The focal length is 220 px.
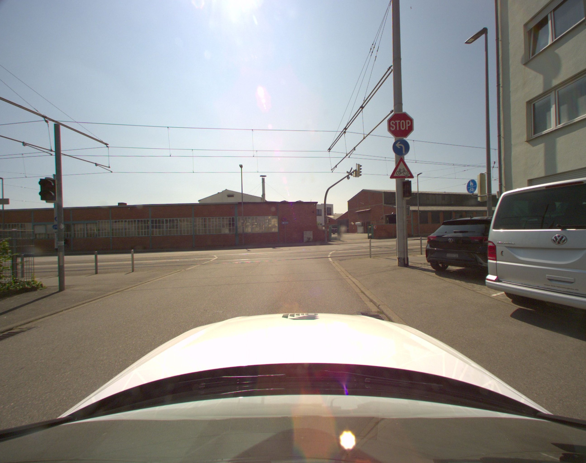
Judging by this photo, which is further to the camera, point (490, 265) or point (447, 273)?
point (447, 273)

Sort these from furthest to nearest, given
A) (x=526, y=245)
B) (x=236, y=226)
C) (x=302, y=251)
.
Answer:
(x=236, y=226) → (x=302, y=251) → (x=526, y=245)

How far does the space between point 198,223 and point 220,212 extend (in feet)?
10.1

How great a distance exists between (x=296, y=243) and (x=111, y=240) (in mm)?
22137

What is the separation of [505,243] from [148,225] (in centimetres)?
3067

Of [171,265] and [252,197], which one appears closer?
[171,265]

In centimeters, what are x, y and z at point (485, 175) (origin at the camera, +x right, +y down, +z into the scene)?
(780, -222, 909)

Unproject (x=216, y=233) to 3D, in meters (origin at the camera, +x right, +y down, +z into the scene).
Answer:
(-9.73, 0.43, 26.39)

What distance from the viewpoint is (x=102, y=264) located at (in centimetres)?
1082

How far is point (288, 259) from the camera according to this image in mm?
10676

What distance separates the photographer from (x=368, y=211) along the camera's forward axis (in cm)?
4299

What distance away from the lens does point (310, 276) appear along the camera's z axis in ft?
22.3

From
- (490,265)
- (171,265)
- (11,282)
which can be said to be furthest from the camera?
(171,265)

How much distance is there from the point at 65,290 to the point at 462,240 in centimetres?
983

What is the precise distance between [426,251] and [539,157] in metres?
5.64

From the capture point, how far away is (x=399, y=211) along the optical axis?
103 ft

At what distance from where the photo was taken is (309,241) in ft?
87.9

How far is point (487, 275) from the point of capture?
3.60 meters

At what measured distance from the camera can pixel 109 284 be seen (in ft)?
20.2

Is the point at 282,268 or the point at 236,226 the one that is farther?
the point at 236,226

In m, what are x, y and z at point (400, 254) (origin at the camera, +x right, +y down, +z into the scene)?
(5.32, 1.24, 11.23)

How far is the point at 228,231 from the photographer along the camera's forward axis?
26.6m

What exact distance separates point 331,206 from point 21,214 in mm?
68037
